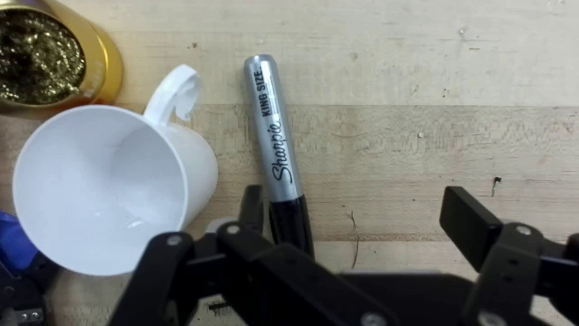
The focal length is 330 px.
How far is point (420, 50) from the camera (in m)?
0.218
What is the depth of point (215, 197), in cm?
22.3
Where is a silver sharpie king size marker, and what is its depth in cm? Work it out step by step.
Pixel: (288, 207)
Edge pixels: (262, 159), (294, 154)
Span in pixels = √((294 - 262)² + (159 - 154)²) = 32 px
Physical span ≈ 1.9 cm
Depth = focal length × physical span / span in pixels = 330 × 1.9 / 32 = 19.6 cm
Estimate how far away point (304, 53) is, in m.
0.216
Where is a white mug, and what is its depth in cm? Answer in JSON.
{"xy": [115, 179], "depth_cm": 21.0}
